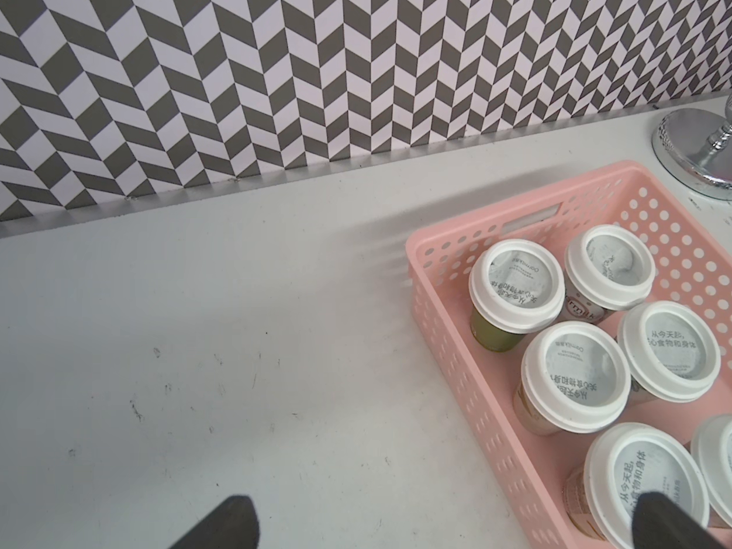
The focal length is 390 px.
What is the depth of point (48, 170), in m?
0.346
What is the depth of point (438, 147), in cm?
50.2
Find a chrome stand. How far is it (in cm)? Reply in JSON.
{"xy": [711, 160], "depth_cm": 51.6}
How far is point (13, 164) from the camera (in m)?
0.332
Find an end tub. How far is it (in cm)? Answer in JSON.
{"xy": [489, 332], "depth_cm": 31.5}
